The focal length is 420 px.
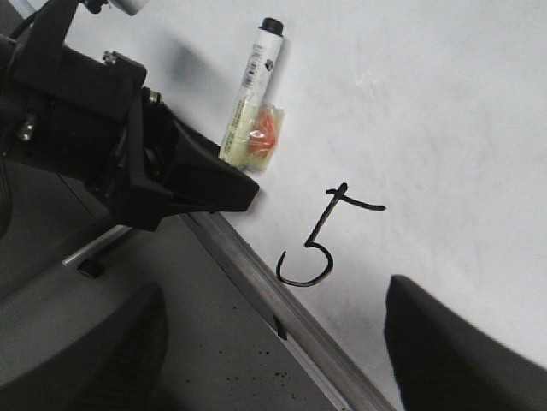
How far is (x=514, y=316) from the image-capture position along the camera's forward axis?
0.648 feet

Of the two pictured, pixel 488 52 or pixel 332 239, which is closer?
pixel 488 52

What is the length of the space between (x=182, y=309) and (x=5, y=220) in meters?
0.980

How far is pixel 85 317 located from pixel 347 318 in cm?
117.8

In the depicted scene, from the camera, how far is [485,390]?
0.065m

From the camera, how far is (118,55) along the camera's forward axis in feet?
0.741

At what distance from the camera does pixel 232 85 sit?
0.296 metres

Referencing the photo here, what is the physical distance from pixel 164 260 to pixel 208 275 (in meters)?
0.156

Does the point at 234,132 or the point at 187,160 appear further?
the point at 234,132

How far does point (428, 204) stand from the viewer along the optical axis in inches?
8.60

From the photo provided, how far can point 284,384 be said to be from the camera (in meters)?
1.054

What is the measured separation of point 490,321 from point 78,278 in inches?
50.95

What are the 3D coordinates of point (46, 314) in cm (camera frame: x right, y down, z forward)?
(-67.5, 34.6, 123.7)

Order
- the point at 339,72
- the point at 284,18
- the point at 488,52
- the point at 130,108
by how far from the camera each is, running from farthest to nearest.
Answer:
the point at 284,18 > the point at 339,72 > the point at 130,108 > the point at 488,52

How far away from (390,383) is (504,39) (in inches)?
7.39

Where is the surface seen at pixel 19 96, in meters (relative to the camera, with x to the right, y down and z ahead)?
(-0.117, -0.045, 0.191)

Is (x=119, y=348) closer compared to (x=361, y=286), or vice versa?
(x=119, y=348)

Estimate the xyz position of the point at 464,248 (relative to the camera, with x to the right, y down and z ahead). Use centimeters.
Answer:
(9.3, 2.6, 20.9)

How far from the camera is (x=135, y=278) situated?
1.258 m

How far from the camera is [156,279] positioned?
4.091 ft

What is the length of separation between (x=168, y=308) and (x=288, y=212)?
3.392 ft

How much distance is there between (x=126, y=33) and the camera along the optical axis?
1.212 feet

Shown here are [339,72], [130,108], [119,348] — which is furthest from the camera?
[339,72]
